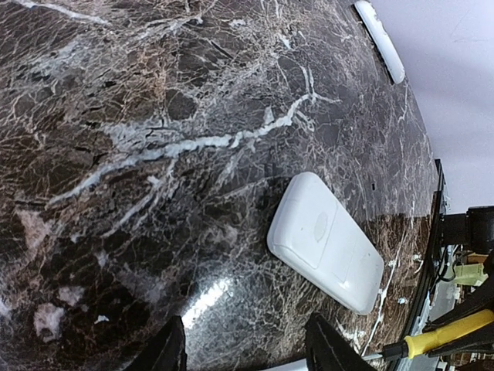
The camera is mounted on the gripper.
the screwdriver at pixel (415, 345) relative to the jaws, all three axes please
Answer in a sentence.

The arm brings its fingertips to the screwdriver at pixel (415, 345) by translating the gripper 12.4 cm to the right, 7.4 cm down and 1.8 cm forward.

